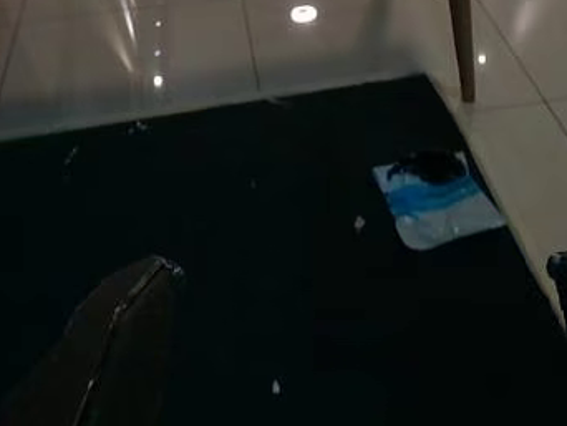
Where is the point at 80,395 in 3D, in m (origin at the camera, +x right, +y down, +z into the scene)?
(-0.022, 0.020, 0.075)

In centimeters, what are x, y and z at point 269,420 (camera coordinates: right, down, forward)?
(-1.7, 25.9, 86.0)

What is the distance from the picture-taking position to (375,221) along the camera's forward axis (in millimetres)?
1047

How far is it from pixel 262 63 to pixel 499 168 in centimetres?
52.2

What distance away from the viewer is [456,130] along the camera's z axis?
3.856ft

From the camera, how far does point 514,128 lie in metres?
1.176

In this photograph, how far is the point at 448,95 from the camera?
49.00 inches

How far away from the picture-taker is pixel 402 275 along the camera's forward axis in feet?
3.203

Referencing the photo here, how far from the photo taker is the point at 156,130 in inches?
49.01

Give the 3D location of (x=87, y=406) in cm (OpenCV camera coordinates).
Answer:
(-2.1, 2.1, 7.4)

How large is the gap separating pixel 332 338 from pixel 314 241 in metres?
0.172

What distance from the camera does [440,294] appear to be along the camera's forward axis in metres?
0.948

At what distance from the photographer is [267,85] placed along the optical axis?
4.291 feet

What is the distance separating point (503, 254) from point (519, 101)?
1.219 feet

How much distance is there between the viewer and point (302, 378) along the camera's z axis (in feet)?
2.913
